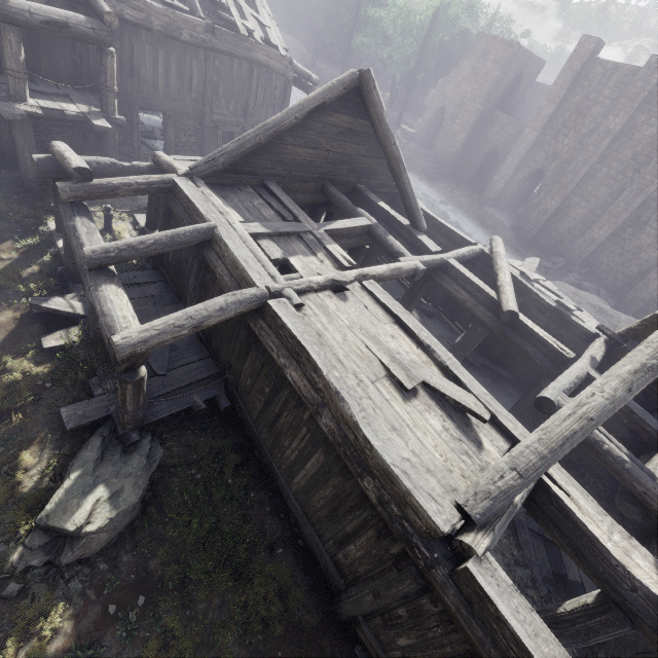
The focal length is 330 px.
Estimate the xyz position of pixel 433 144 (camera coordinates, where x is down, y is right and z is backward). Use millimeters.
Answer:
(-19124, 10814, -34094)

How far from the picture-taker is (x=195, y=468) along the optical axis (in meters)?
6.77

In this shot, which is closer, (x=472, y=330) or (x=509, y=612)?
(x=509, y=612)

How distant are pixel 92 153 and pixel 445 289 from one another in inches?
564

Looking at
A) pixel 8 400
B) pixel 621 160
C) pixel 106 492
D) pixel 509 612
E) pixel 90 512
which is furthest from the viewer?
pixel 621 160

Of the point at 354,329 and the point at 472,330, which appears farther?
the point at 472,330

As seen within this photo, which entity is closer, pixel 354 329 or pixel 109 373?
pixel 354 329

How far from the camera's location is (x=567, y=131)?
25391 millimetres

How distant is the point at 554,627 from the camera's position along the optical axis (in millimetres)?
5703

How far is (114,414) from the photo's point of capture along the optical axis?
6664 millimetres

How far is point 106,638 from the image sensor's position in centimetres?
490

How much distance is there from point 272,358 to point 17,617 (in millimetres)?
5166

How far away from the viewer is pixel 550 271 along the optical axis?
26.4m

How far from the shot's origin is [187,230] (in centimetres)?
675

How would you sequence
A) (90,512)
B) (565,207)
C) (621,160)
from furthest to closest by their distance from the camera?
1. (565,207)
2. (621,160)
3. (90,512)

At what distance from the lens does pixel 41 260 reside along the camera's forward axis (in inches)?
351

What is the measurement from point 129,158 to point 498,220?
27366 mm

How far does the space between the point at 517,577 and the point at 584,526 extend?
581cm

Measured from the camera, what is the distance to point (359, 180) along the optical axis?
11.9 meters

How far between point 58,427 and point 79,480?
5.12 ft

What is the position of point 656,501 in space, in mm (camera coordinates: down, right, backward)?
(3063, 5824, -5852)

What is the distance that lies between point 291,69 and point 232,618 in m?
21.3

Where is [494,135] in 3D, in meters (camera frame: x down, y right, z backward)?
(-17.93, 15.27, -30.44)
